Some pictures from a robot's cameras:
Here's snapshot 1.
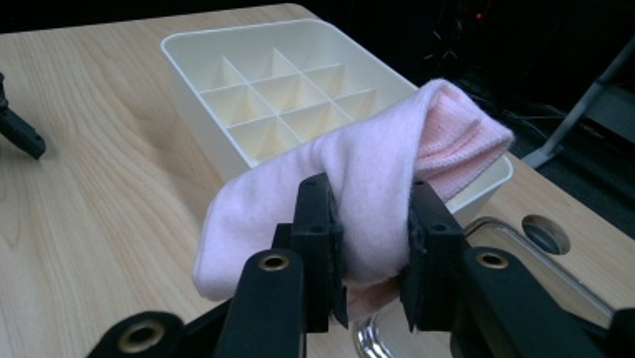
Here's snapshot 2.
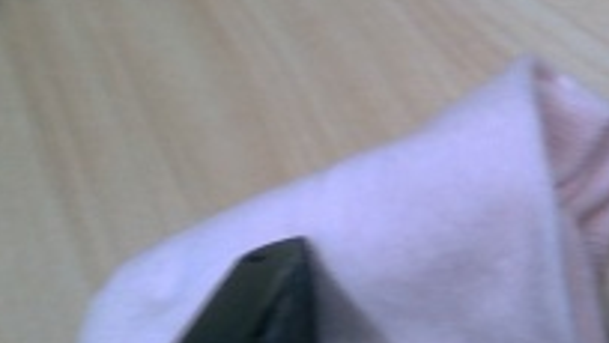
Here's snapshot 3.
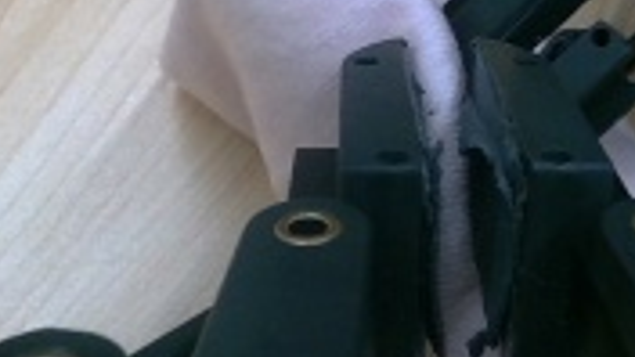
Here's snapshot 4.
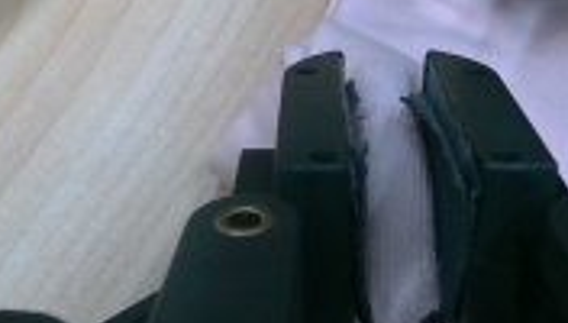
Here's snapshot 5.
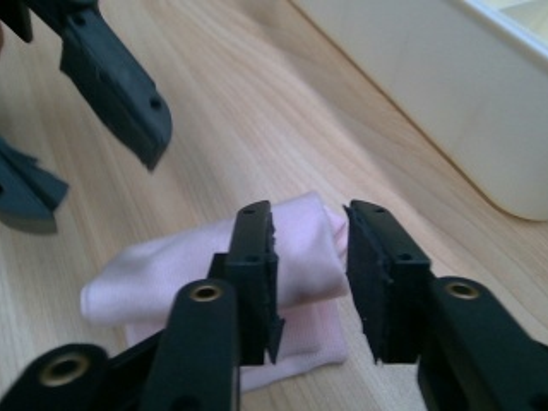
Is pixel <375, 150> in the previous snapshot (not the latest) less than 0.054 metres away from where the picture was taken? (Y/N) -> N
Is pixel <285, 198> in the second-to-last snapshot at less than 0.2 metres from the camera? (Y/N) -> Y
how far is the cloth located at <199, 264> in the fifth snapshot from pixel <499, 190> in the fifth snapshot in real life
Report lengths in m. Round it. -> I get 0.16 metres.
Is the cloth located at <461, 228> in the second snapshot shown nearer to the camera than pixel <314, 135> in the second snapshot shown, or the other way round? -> Should be the cloth located at <461, 228> in the second snapshot shown.
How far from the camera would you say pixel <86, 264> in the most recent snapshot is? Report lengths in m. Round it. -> 0.16 metres.
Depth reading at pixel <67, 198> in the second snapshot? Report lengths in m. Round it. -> It's 0.16 metres away.
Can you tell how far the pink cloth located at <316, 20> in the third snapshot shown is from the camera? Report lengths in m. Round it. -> 0.09 metres, roughly.
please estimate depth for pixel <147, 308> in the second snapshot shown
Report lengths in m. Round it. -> It's about 0.11 metres away.
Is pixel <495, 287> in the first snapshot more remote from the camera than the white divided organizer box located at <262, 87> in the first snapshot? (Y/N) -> N
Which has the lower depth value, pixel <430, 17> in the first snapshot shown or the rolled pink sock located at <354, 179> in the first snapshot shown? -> The rolled pink sock located at <354, 179> in the first snapshot shown is nearer the lens.
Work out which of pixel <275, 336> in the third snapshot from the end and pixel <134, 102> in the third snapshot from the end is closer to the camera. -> I'd say pixel <275, 336> in the third snapshot from the end.
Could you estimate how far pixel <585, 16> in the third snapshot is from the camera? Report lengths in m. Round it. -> I'd say 0.18 metres.
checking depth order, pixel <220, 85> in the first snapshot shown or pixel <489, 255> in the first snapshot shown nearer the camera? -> Pretty sure it's pixel <489, 255> in the first snapshot shown.
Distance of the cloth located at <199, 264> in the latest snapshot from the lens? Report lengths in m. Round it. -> Roughly 0.11 metres from the viewpoint.
